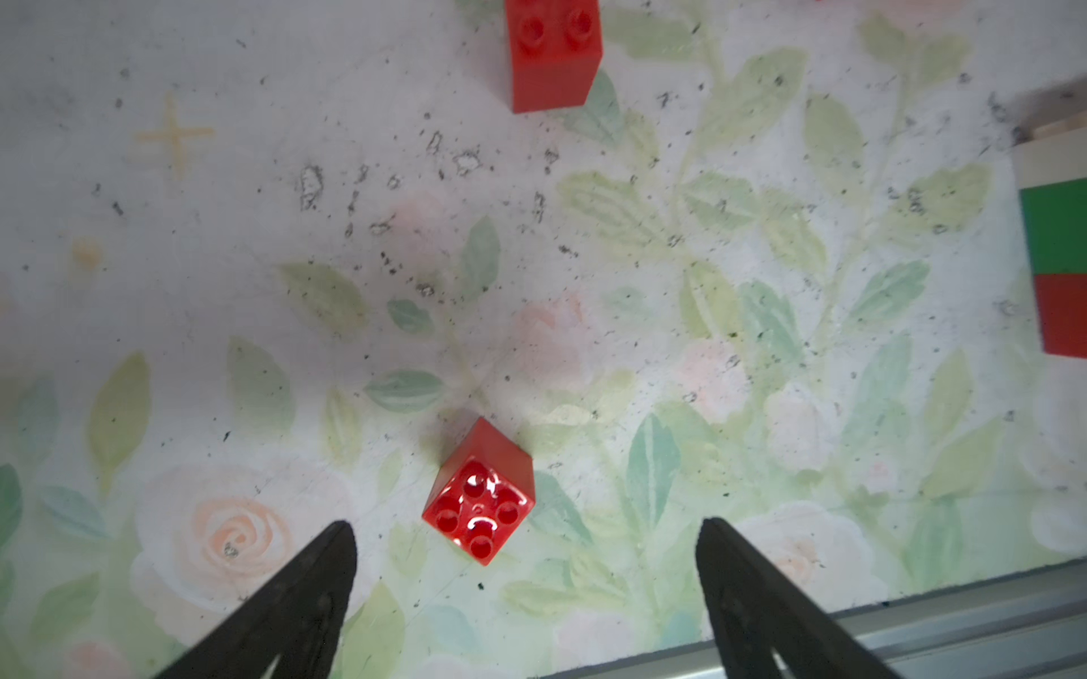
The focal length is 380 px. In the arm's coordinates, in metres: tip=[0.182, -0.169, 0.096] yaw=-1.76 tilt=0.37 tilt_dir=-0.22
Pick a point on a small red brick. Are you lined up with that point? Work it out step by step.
Small red brick: at (480, 505)
Spot straight below the gripper: (530, 421)
Gap right in the picture ≈ -0.020 m
Gap up in the picture ≈ -0.018 m
Picture right, in the arm's axes = (cos(yaw), sin(yaw)) = (cos(-1.76), sin(-1.76)) = (-0.188, -0.982)
Picture up, in the arm's axes = (-sin(yaw), cos(yaw)) = (0.982, -0.188)
Move = gap right × picture right + gap up × picture up = -0.020 × (-0.188, -0.982) + (-0.018) × (0.982, -0.188) = (-0.014, 0.023) m
New position = tip + move = (0.182, -0.169) + (-0.014, 0.023) = (0.168, -0.146) m
Distance to move = √((-0.014)² + 0.023²) = 0.027 m
Lined up (within 0.02 m)? 0.027 ≥ 0.02, so no
